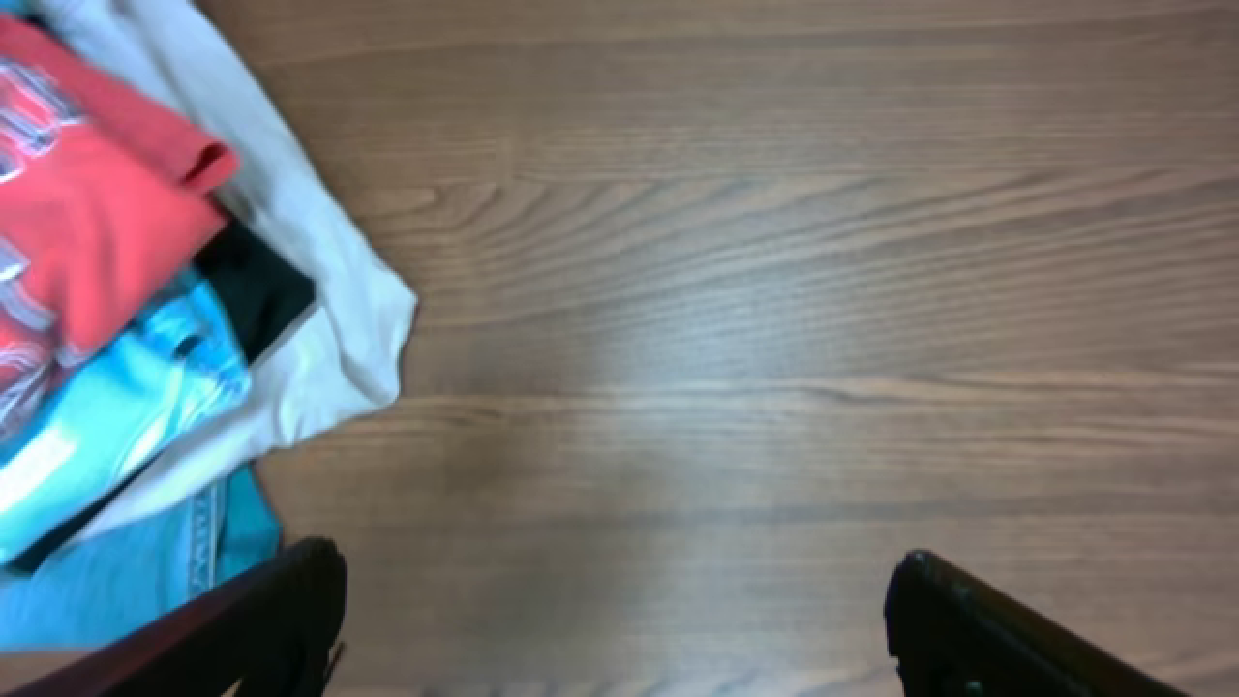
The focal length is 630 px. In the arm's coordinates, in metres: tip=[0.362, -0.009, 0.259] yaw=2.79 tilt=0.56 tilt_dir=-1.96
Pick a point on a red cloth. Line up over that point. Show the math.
Red cloth: at (109, 165)
Where the gripper would land: (606, 455)
Gap right in the picture ≈ -0.188 m
Gap up in the picture ≈ 0.113 m
Picture right, in the arm's axes = (cos(yaw), sin(yaw)) = (cos(2.79), sin(2.79)) = (-0.939, 0.344)
Picture up, in the arm's axes = (-sin(yaw), cos(yaw)) = (-0.344, -0.939)
Move = gap right · picture right + gap up · picture up = -0.188 · (-0.939, 0.344) + 0.113 · (-0.344, -0.939) = (0.138, -0.171) m
Goal = tip + move = (0.362, -0.009) + (0.138, -0.171) = (0.500, -0.180) m
Distance to move = √(0.138² + (-0.171)²) = 0.220 m
Lined up to begin with (within 0.02 m)? 0.220 ≥ 0.02, so no
